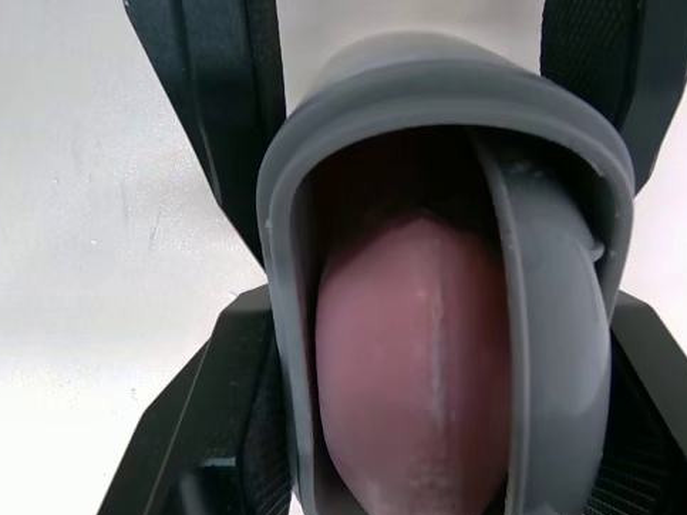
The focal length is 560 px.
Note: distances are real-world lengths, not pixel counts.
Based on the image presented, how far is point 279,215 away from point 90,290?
0.323 feet

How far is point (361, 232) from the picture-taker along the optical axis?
6.1cm

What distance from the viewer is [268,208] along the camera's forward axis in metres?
0.061

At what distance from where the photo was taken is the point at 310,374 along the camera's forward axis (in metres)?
0.065

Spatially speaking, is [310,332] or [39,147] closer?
[310,332]

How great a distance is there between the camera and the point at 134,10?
2.58 inches

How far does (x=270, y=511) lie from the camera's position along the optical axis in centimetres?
6.3

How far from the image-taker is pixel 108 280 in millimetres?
140

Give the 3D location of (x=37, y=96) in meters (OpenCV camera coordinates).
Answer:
(-0.073, -0.038, 0.134)

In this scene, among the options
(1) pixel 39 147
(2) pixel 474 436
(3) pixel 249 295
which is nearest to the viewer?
(2) pixel 474 436

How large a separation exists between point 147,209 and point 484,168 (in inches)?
4.02

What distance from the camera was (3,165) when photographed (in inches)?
5.35

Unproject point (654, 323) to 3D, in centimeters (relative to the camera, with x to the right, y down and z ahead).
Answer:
(4.0, 0.9, 6.9)

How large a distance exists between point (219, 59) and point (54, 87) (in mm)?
89

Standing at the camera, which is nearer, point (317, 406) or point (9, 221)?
point (317, 406)

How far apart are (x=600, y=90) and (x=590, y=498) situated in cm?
5.1

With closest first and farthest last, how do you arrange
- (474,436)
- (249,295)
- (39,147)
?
(474,436) → (249,295) → (39,147)

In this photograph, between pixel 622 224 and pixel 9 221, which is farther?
pixel 9 221

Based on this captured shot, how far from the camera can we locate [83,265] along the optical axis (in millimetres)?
140

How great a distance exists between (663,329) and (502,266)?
2.8cm

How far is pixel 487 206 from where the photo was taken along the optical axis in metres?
0.060

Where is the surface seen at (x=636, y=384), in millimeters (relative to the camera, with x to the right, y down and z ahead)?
(33, 14, 61)

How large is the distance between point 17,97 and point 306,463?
11.6 cm
